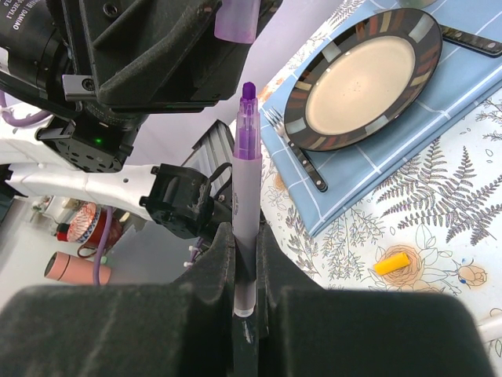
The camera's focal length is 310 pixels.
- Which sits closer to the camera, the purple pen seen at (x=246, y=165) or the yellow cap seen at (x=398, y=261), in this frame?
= purple pen
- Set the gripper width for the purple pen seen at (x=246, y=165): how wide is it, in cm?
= 1.1
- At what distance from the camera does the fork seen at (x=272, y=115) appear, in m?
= 0.536
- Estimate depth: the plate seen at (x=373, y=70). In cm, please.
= 40.9
